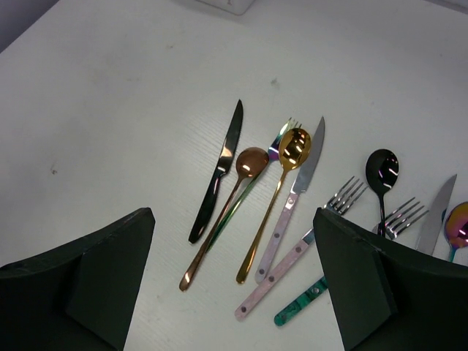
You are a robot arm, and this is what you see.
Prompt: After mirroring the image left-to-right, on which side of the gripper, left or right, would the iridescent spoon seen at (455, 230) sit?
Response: left

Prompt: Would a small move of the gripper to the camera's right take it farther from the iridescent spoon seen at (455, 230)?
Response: no

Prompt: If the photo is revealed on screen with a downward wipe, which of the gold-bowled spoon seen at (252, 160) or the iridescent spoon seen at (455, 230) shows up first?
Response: the gold-bowled spoon

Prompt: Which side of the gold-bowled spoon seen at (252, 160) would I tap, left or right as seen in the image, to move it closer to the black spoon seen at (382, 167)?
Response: left

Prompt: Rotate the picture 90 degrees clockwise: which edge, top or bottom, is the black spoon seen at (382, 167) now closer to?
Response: bottom

